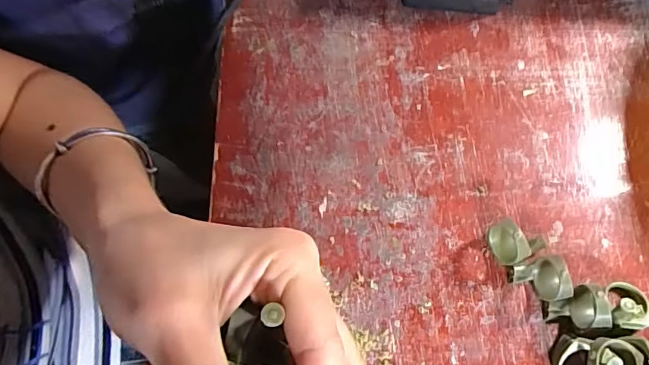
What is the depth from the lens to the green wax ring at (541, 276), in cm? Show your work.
Edge pixels: (511, 281), (565, 263)
Actual size across the line of sight ~ 2.8 cm
Size in the image = sqrt((565 - 511)**2 + (281 - 263)**2) = 57 px
Focal length ~ 460 px
Depth = focal length * actual size / size in the image = 460 * 2.8 / 57 = 22.6 cm
